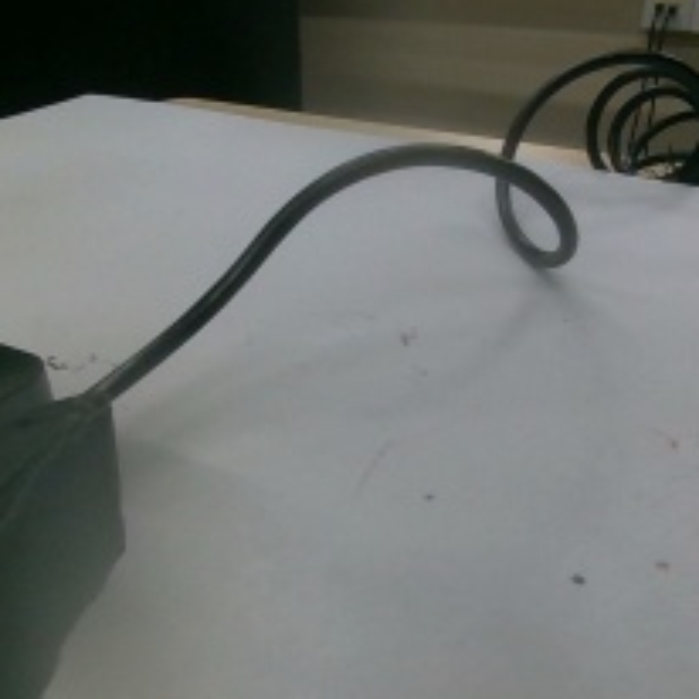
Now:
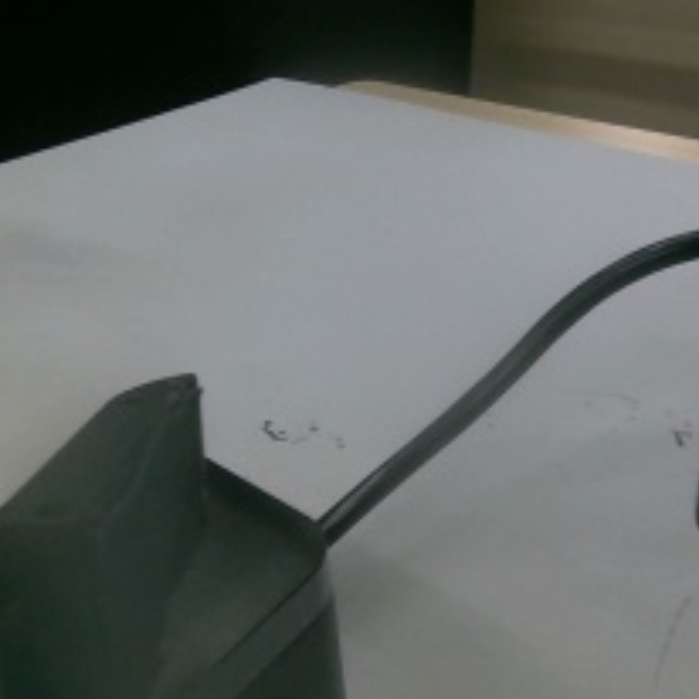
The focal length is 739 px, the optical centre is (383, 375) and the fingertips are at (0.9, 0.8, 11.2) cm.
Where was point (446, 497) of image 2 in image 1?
[202, 394]
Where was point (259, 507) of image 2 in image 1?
out of view
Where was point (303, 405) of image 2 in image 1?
[85, 343]
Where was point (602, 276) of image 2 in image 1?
[313, 187]
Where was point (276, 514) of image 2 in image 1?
out of view
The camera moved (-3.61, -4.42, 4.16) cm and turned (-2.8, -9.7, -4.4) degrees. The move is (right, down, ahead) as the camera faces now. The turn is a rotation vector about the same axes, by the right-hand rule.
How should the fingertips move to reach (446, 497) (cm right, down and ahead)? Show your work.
Same point in image 1: (202, 394)
Lens distortion: small
With the camera's turn undone = (202, 394) rotated by (2.8, 9.7, 4.4) degrees = (331, 349)
Shift in y = 349 - 497 = -148 px
Pixels from centre = 349 - 375 = -26 px
Depth = (focal length × move down - pixels from centre × move ahead) / shift = (739 × (-4.42) - (-26) × 4.16) / (-148) = (-3266.38 - (-108.16)) / (-148) = -3158.22 / (-148) = 21.3 cm
Right of the camera = (x - centre x) × depth / focal length = (446 - 383) × 21.3 / 739 = 1.8 cm
Down from the camera = (y - centre y) × depth / focal length = (497 - 375) × 21.3 / 739 = 3.5 cm
From the fingertips = (right, down, depth) - fingertips = (1.8, 3.5, 21.3) - (0.9, 0.8, 11.2) = (0.9, 2.7, 10.1) cm
Between the fingers? no
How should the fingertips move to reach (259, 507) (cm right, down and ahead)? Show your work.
Same point in image 1: out of view, so can't triangulate
Depth by eye ≈ 13.5 cm
Right of the camera = (x - centre x) × depth / focal length = (259 - 383) × 13.5 / 739 = -2.3 cm
Down from the camera = (y - centre y) × depth / focal length = (507 - 375) × 13.5 / 739 = 2.4 cm
From the fingertips = (right, down, depth) - fingertips = (-2.3, 2.4, 13.5) - (0.9, 0.8, 11.2) = (-3.2, 1.6, 2.3) cm
Between the fingers? no
